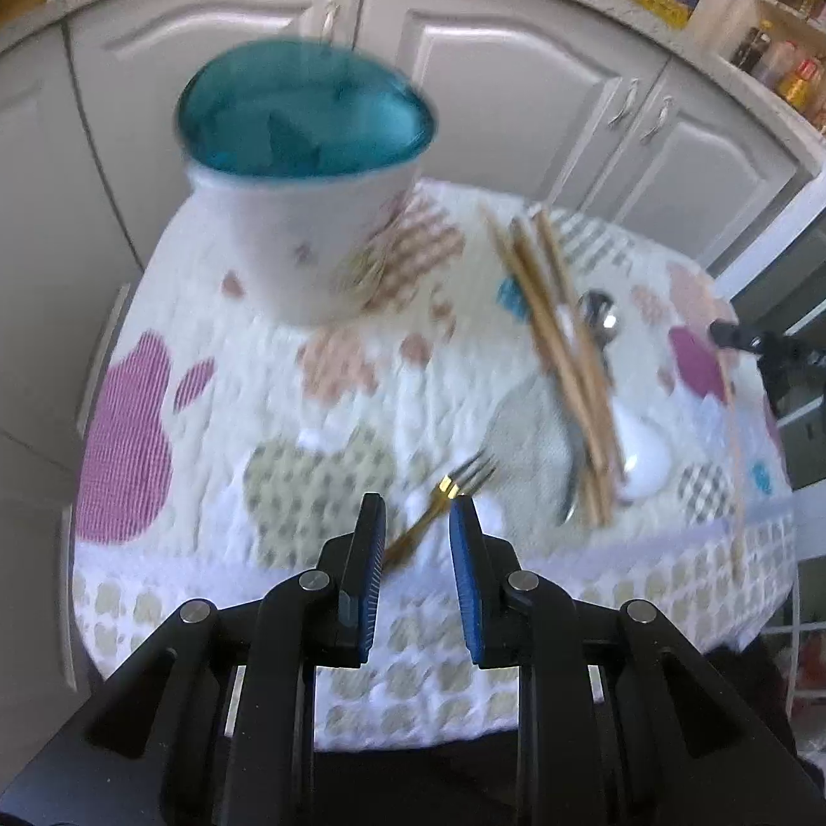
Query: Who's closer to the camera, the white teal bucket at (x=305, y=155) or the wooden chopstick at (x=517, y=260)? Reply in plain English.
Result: The nearer one is the white teal bucket.
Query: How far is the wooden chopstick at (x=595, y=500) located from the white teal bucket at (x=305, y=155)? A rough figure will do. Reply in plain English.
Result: Approximately 249mm.
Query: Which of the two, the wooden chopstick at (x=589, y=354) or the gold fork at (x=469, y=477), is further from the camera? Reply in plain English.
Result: The wooden chopstick, it's more distant.
